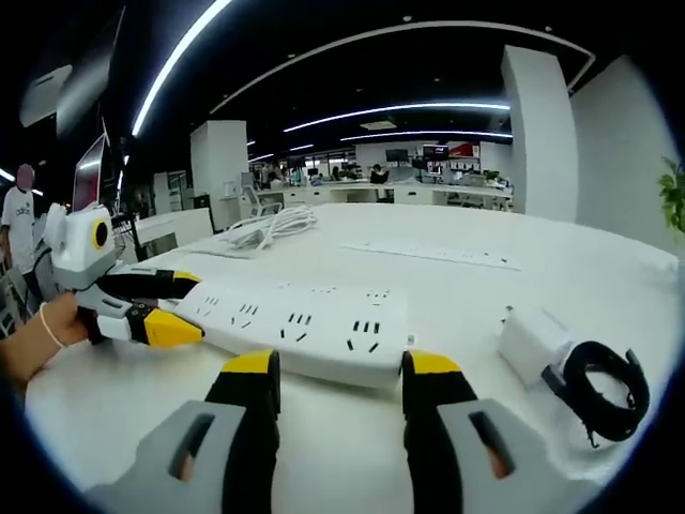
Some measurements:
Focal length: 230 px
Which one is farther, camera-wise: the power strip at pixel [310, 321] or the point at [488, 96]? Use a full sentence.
Of the power strip at pixel [310, 321] and the point at [488, 96], the one with the larger depth is the point at [488, 96].

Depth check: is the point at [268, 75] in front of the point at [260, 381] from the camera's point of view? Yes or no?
no

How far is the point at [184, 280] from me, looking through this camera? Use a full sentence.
The point at [184, 280] lies at roughly 0.7 ft from the camera.

